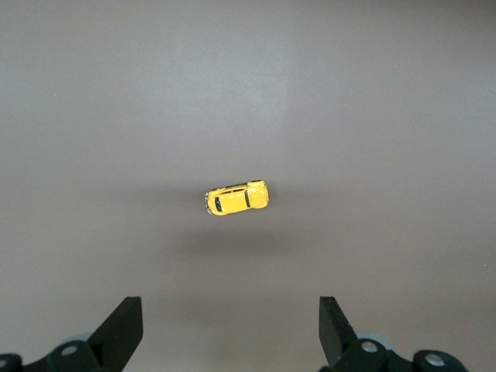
forward reach from the jaw tips to the yellow beetle car at (236, 198) ... 13.2 in
